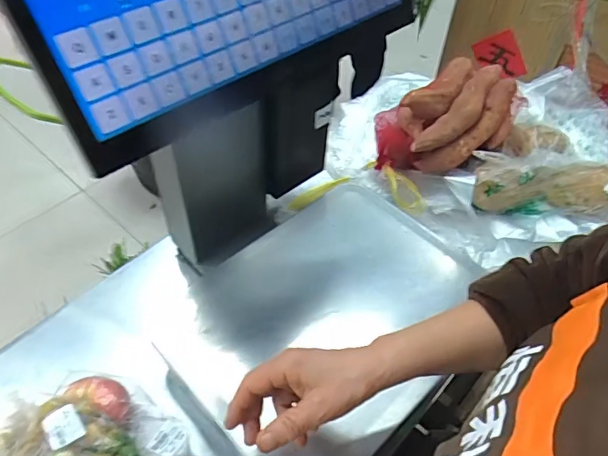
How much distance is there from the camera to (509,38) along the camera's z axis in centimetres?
210.4

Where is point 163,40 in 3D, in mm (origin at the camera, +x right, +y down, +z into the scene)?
(-102, -137, 350)

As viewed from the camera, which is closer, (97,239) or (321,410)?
(321,410)

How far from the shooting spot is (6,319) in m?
1.659

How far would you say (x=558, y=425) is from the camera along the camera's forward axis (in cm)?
25.3

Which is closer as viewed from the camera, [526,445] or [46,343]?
[526,445]

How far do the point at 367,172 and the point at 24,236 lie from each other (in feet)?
4.400

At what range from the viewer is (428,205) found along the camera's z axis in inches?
30.97

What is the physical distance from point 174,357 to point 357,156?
18.80 inches

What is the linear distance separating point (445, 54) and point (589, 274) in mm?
2498

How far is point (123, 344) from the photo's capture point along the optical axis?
2.296ft

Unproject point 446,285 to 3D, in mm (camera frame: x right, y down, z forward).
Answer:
(189, 76, 635)

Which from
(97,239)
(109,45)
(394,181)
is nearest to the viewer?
(109,45)

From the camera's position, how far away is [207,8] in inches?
14.40

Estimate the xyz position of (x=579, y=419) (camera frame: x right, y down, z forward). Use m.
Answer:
(0.139, 0.097, 0.242)

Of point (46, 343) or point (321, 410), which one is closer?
point (321, 410)

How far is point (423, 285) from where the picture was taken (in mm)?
638

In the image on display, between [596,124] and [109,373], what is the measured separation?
0.934 metres

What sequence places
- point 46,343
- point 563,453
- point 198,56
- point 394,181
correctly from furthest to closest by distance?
point 394,181, point 46,343, point 198,56, point 563,453

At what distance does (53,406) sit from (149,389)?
195 millimetres

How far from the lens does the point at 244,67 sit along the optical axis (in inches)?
15.70

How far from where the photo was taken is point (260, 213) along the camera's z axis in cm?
72.6

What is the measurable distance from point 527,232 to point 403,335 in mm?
445
